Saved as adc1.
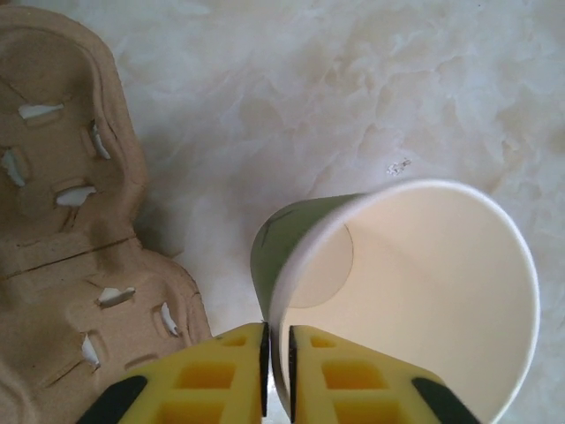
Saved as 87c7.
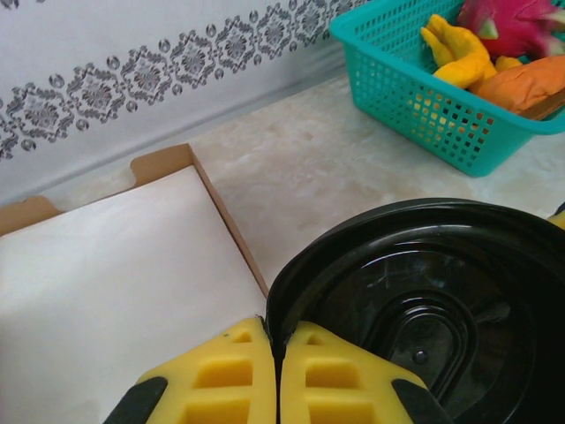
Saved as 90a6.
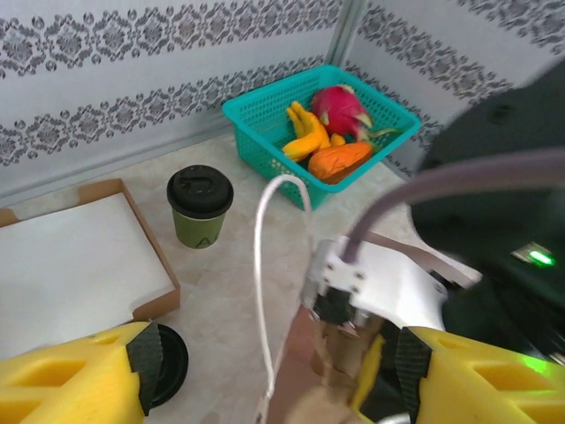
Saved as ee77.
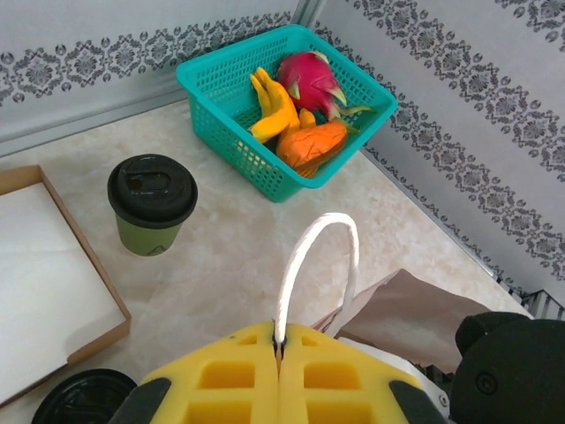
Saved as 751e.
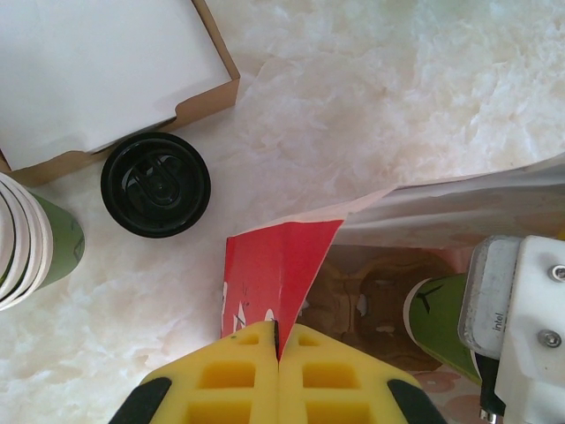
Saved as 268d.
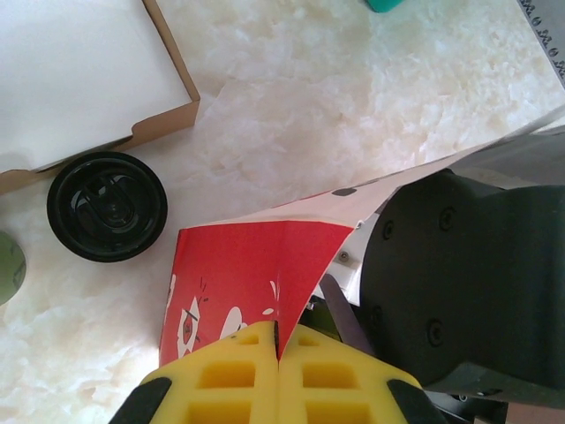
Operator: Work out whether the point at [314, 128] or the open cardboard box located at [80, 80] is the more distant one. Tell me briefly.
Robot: My answer is the point at [314, 128].
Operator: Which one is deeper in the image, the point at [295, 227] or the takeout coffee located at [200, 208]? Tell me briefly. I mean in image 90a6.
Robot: The point at [295, 227] lies farther out.
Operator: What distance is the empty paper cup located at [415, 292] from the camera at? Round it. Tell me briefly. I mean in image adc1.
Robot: The empty paper cup located at [415, 292] sits about 6 in away.
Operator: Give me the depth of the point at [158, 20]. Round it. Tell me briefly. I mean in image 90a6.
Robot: Close to 20 in.
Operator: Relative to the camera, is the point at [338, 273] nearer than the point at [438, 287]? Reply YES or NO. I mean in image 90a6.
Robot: YES.
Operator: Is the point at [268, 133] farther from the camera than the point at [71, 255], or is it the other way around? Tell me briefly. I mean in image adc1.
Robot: The point at [268, 133], I'd say.
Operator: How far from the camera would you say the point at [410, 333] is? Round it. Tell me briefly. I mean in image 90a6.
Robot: 3 in from the camera.
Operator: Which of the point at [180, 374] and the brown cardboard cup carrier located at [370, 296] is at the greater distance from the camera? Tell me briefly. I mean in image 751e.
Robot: The brown cardboard cup carrier located at [370, 296], by depth.
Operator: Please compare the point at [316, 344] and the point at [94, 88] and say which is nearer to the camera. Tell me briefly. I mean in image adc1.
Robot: The point at [316, 344].
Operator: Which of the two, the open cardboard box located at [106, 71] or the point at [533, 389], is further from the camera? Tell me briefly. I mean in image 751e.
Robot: It's the open cardboard box located at [106, 71].
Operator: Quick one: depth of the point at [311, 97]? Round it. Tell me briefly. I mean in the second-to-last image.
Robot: Roughly 14 in.
